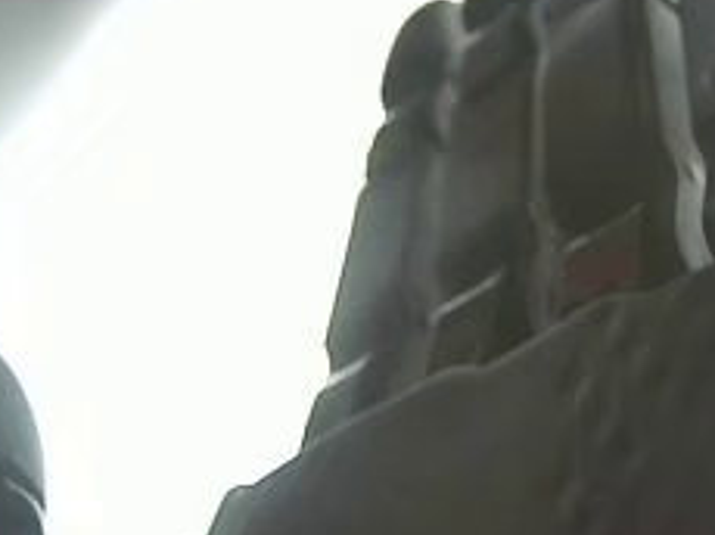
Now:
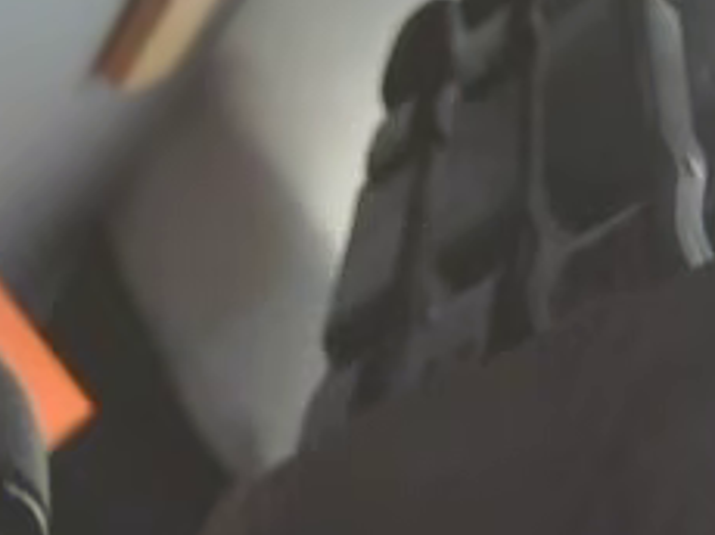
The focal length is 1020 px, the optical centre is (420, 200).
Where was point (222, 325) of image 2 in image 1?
out of view
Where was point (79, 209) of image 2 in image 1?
out of view
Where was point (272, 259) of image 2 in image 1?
out of view
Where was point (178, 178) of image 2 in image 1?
out of view
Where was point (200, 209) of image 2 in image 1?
out of view
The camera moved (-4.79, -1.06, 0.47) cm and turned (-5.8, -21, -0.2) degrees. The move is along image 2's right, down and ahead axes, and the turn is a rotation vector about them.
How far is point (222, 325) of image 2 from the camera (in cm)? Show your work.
In image 1: out of view, so can't triangulate
Estimated depth ≈ 53.5 cm
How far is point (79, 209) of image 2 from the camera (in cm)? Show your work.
In image 1: out of view, so can't triangulate
Estimated depth ≈ 53.2 cm
